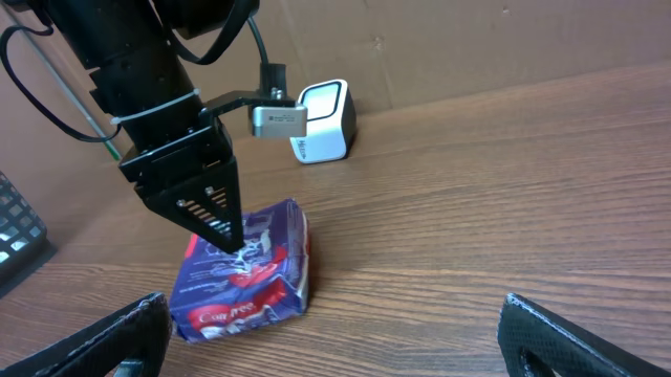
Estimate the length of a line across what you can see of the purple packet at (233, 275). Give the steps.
Actual size ≈ 12.8 cm
Opposite edges: (172, 295), (308, 252)
Size in the image = sqrt((308 - 172)^2 + (295 - 252)^2) = 143 px
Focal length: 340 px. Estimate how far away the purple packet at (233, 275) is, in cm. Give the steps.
Distance = focal length * actual size / size in the image = 340 * 12.8 / 143 = 30.4 cm
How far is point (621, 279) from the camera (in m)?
0.244
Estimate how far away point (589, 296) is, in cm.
24.1
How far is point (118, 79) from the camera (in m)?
0.215
